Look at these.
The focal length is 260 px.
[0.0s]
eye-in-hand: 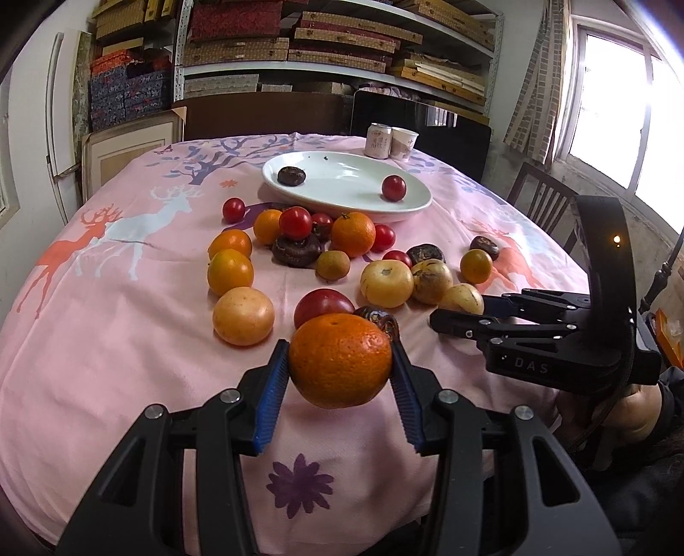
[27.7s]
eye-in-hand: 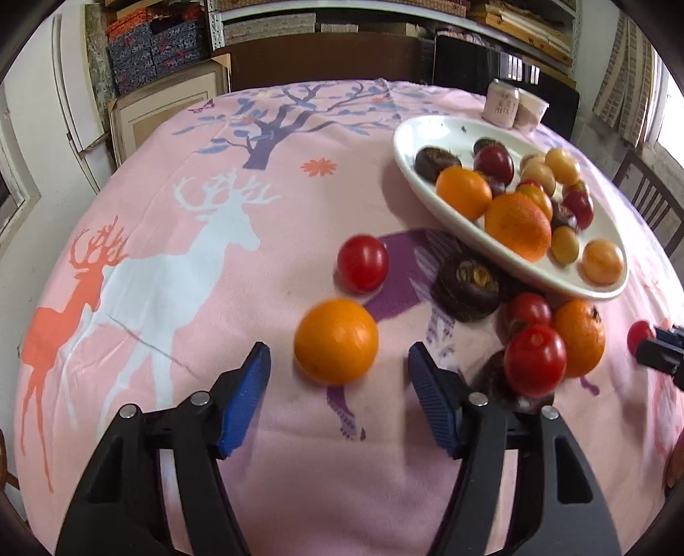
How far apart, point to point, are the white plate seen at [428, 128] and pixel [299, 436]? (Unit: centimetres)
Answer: 28.9
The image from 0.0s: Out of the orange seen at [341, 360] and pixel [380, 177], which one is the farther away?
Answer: pixel [380, 177]
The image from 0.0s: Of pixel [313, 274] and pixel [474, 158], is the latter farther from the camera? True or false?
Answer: True.
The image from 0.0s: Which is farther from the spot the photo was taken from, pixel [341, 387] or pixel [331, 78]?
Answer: pixel [331, 78]
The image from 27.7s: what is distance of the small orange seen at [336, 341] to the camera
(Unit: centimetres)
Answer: 9.7
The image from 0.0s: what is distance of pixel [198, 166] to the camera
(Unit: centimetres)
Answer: 44.8
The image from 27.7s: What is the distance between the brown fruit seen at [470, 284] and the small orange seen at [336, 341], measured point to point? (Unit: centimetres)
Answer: 8.0
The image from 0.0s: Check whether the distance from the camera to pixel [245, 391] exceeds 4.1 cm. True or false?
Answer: True.
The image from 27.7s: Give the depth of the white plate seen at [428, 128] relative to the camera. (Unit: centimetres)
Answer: 23.4
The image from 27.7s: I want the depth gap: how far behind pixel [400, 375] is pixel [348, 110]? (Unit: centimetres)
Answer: 22.6
